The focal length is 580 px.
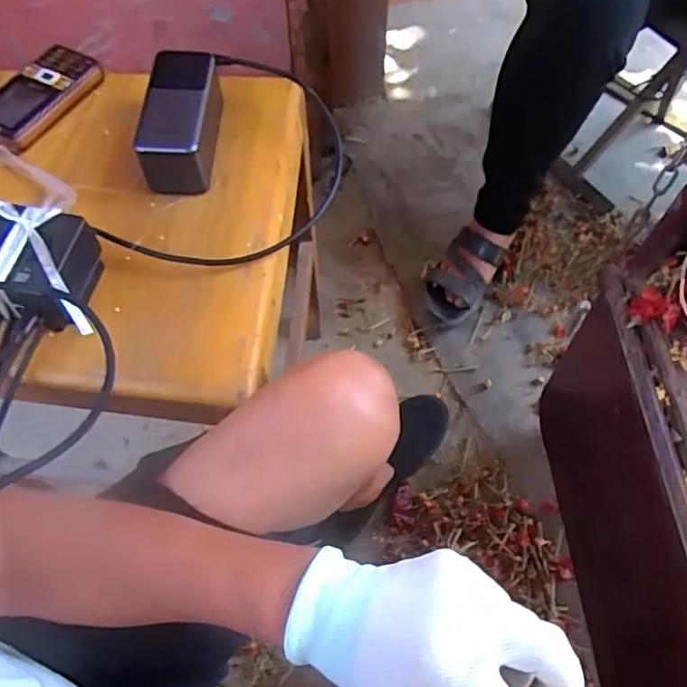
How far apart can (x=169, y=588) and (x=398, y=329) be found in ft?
2.250

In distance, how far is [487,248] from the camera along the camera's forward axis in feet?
3.022

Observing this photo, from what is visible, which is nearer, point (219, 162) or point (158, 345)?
point (158, 345)

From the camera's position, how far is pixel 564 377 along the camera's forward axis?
0.776m

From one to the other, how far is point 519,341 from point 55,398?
656 mm

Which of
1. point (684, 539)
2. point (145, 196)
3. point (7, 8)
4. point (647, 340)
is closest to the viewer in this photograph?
point (684, 539)

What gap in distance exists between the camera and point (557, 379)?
78.3cm

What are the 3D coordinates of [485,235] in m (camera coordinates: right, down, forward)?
(0.226, -0.162, 0.923)

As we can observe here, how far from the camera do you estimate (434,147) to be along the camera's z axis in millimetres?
1101

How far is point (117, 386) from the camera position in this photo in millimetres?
451

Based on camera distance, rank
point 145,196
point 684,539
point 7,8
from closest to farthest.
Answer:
point 684,539 → point 145,196 → point 7,8

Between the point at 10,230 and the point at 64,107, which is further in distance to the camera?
the point at 64,107

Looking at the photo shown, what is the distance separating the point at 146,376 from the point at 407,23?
3.560ft

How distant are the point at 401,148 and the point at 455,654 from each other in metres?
1.003

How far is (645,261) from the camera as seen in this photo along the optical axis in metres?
0.441

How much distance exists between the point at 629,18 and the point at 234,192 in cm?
46.3

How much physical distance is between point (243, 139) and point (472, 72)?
2.339ft

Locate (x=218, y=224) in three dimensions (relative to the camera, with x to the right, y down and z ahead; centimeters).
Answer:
(-10.6, -9.9, 53.1)

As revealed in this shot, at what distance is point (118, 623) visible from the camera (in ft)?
1.149

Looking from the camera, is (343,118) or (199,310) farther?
(343,118)

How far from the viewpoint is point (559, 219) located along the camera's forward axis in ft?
3.348

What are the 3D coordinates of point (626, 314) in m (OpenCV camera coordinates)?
(0.220, -0.020, 0.441)

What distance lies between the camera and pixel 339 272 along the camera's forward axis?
1.005 m
